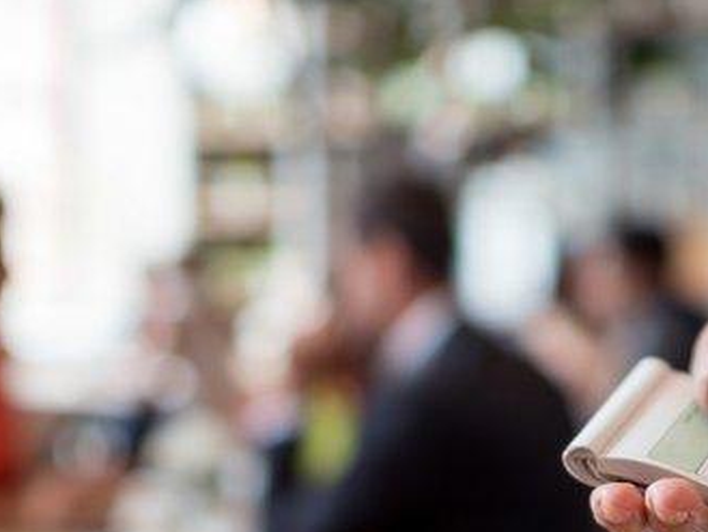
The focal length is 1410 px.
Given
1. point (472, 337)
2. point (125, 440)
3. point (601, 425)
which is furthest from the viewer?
point (125, 440)

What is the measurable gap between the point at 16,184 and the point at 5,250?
459 centimetres

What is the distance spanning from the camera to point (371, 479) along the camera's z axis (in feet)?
8.11

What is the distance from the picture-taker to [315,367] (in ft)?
12.2

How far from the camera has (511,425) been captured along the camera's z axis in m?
2.53

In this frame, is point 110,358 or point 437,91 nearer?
point 437,91

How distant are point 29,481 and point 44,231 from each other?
469cm

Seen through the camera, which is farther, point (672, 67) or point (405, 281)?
point (672, 67)

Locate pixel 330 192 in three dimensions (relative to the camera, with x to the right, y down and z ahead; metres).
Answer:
(-0.12, -0.38, 7.54)

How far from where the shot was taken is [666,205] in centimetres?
727

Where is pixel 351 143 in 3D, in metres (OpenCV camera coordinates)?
(0.00, -0.64, 7.48)

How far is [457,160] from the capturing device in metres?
5.23

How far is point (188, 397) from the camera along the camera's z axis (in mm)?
4661

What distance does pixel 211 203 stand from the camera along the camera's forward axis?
809cm

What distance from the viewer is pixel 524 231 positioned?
24.7 ft

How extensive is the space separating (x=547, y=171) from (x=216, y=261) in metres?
1.91

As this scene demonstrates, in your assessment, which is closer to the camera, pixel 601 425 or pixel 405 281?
pixel 601 425

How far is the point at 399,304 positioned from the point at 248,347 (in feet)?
12.7

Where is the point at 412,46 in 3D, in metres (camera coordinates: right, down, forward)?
(0.20, -0.72, 4.70)

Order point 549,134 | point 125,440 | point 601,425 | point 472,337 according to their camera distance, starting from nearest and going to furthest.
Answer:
point 601,425
point 472,337
point 125,440
point 549,134

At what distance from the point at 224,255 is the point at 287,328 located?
179 cm

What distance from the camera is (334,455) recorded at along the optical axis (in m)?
3.27

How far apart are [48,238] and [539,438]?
5.82 metres
